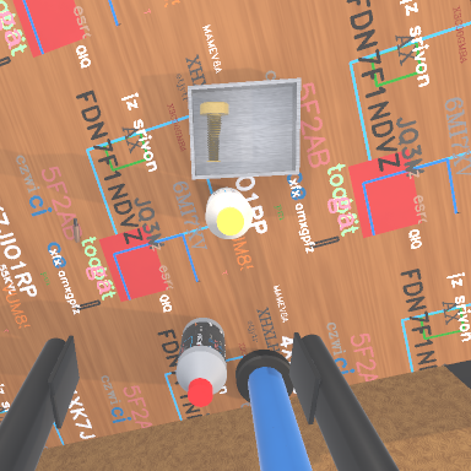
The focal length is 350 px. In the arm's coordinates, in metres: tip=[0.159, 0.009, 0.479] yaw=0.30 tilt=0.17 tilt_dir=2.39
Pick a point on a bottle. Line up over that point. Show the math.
Bottle: at (228, 214)
Spot straight below the gripper: (206, 203)
Error right in the image: about 0.026 m
Error up in the image: about 0.003 m
Image right, in the arm's axes = (cos(yaw), sin(yaw)) = (cos(0.30), sin(0.30)) = (0.955, 0.296)
Image up, in the arm's axes = (-sin(yaw), cos(yaw)) = (-0.296, 0.955)
Move = error right * image right + error up * image up = 0.026 * (0.955, 0.296) + 0.003 * (-0.296, 0.955) = (0.024, 0.011) m
New position = tip + move = (0.159, 0.009) + (0.024, 0.011) = (0.183, 0.020) m
Length of the move = sqrt(0.024^2 + 0.011^2) = 0.026 m
Lined up already (within 0.02 m)? 0.026 >= 0.02, so no
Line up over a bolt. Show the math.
Bolt: at (214, 126)
Spot straight below the gripper: (206, 203)
Error right in the image: about 0.010 m
Error up in the image: about 0.103 m
Image right, in the arm's axes = (cos(yaw), sin(yaw)) = (cos(0.30), sin(0.30)) = (0.955, 0.296)
Image up, in the arm's axes = (-sin(yaw), cos(yaw)) = (-0.296, 0.955)
Move = error right * image right + error up * image up = 0.010 * (0.955, 0.296) + 0.103 * (-0.296, 0.955) = (-0.021, 0.101) m
New position = tip + move = (0.159, 0.009) + (-0.021, 0.101) = (0.138, 0.110) m
Length of the move = sqrt((-0.021)^2 + 0.101^2) = 0.103 m
Lined up already (within 0.02 m)? 0.103 >= 0.02, so no
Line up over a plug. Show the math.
Plug: at (76, 231)
Spot straight below the gripper: (206, 203)
Error right in the image: about -0.194 m
Error up in the image: about -0.041 m
Image right, in the arm's axes = (cos(yaw), sin(yaw)) = (cos(0.30), sin(0.30)) = (0.955, 0.296)
Image up, in the arm's axes = (-sin(yaw), cos(yaw)) = (-0.296, 0.955)
Move = error right * image right + error up * image up = -0.194 * (0.955, 0.296) + (-0.041) * (-0.296, 0.955) = (-0.173, -0.097) m
New position = tip + move = (0.159, 0.009) + (-0.173, -0.097) = (-0.014, -0.088) m
Length of the move = sqrt((-0.173)^2 + (-0.097)^2) = 0.198 m
Lined up already (within 0.02 m)? 0.198 >= 0.02, so no
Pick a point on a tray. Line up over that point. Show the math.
Tray: at (248, 129)
Spot straight below the gripper: (206, 203)
Error right in the image: about 0.057 m
Error up in the image: about 0.102 m
Image right, in the arm's axes = (cos(yaw), sin(yaw)) = (cos(0.30), sin(0.30)) = (0.955, 0.296)
Image up, in the arm's axes = (-sin(yaw), cos(yaw)) = (-0.296, 0.955)
Move = error right * image right + error up * image up = 0.057 * (0.955, 0.296) + 0.102 * (-0.296, 0.955) = (0.024, 0.114) m
New position = tip + move = (0.159, 0.009) + (0.024, 0.114) = (0.183, 0.123) m
Length of the move = sqrt(0.024^2 + 0.114^2) = 0.116 m
Lined up already (within 0.02 m)? 0.116 >= 0.02, so no
